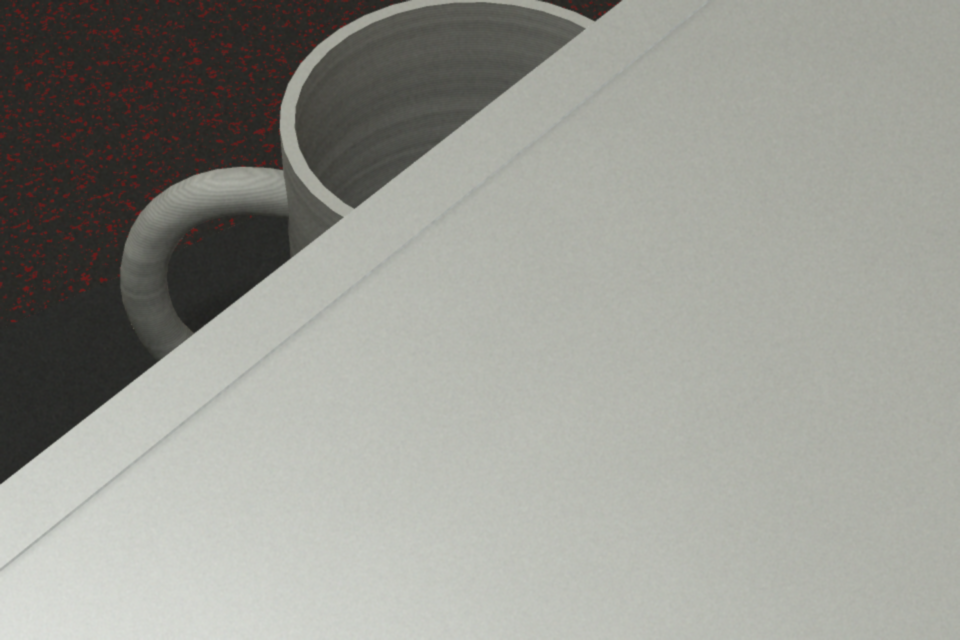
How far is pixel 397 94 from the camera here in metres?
0.52

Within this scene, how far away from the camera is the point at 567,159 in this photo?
304 millimetres

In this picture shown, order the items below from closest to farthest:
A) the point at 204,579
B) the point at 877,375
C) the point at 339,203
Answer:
the point at 204,579, the point at 877,375, the point at 339,203

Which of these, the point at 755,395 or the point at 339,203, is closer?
the point at 755,395

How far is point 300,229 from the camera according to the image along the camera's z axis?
48.1 centimetres

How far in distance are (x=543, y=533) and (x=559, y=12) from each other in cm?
25.9

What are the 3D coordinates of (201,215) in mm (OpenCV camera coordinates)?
(-57, -22, 487)

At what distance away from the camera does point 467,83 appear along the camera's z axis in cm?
52.3

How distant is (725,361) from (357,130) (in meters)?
0.25

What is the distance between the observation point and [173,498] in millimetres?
265

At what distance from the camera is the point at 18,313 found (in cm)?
142.6

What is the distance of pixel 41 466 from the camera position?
268 mm

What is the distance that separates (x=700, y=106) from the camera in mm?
311

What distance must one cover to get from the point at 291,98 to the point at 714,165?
0.644ft

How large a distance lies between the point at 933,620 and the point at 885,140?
7.7 cm

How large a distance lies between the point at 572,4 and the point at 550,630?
4.594 feet

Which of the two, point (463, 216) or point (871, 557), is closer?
point (871, 557)

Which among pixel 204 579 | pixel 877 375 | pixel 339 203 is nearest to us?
pixel 204 579

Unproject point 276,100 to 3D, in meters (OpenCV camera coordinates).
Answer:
(-0.134, -0.145, 1.560)

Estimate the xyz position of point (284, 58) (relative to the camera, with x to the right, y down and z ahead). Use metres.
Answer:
(-0.131, -0.176, 1.590)

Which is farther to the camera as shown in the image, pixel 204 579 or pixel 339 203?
pixel 339 203

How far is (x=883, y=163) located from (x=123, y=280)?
23.6 centimetres

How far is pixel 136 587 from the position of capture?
0.843ft
